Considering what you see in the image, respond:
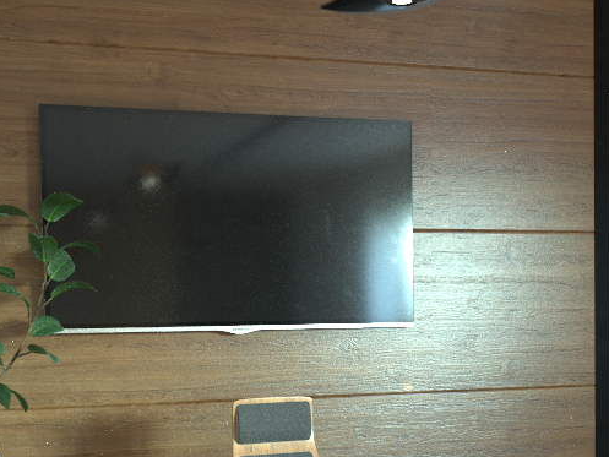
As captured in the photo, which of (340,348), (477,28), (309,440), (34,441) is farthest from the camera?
(477,28)

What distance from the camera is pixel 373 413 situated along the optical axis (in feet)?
20.0

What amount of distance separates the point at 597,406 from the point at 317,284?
80.0 inches

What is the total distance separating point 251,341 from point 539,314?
1.78 meters

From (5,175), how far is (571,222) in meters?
3.27

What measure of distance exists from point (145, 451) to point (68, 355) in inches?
25.5

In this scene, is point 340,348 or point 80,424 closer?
point 80,424

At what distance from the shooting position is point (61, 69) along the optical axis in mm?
5748

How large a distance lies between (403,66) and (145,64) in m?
1.46

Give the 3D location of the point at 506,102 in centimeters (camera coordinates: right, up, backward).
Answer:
(119, 74, -649)

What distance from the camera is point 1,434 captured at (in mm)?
5505

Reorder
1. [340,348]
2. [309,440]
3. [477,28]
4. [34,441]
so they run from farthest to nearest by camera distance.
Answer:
1. [477,28]
2. [340,348]
3. [34,441]
4. [309,440]

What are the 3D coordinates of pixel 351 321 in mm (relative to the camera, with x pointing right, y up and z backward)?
(259, -518, -6031)

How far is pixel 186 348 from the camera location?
229 inches

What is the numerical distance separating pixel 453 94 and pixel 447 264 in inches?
38.4

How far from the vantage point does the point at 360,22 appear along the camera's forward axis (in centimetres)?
625

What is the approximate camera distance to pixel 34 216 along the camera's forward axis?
565 cm

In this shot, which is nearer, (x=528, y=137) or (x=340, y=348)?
(x=340, y=348)

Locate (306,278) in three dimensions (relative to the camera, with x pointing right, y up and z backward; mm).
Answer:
(14, -277, -5974)

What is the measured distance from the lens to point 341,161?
20.0 ft

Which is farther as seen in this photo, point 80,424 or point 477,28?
point 477,28

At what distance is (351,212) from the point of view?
19.9 ft

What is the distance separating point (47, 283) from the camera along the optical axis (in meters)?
5.36
